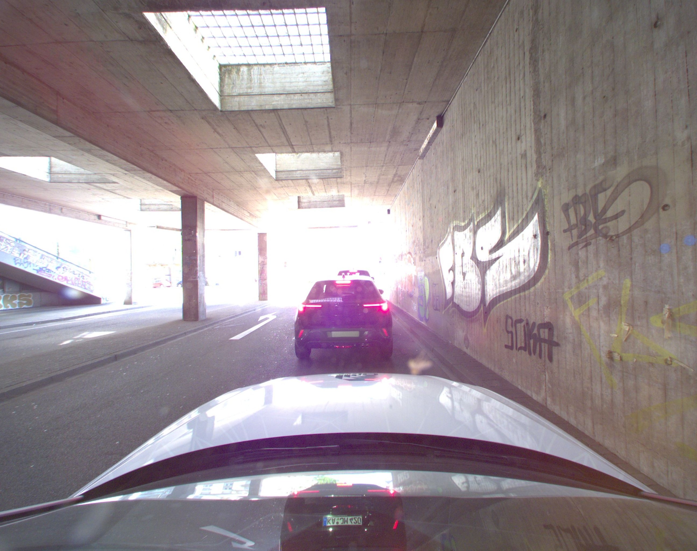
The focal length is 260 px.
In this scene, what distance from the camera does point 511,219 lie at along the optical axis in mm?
3333

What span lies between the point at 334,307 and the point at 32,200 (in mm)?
14889

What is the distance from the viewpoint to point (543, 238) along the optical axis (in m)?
2.77

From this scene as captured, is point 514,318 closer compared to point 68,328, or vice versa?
point 514,318

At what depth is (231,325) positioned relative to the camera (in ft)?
26.8

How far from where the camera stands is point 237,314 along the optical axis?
10062 mm

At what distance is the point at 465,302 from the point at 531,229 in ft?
6.74

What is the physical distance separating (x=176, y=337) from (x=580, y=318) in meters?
7.81

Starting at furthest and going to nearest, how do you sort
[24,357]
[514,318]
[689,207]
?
[24,357] → [514,318] → [689,207]

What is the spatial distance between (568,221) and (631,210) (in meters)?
0.56

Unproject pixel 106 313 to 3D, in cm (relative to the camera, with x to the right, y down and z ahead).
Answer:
(-1222, 193, 1293)

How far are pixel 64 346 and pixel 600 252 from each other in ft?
31.0

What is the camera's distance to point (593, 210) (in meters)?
2.21

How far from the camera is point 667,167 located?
169 centimetres

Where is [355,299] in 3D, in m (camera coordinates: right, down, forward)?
(0.04, 0.43, 4.45)

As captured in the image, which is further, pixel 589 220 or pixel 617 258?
pixel 589 220

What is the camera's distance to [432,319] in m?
6.72

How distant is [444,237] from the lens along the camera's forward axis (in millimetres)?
5777

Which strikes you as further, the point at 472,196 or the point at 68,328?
the point at 68,328

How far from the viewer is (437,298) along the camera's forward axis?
6303mm

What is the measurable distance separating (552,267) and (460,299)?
235 cm

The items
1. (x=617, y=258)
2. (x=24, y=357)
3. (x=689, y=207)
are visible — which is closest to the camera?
(x=689, y=207)

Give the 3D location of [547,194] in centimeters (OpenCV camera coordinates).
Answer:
(203, -82, 273)
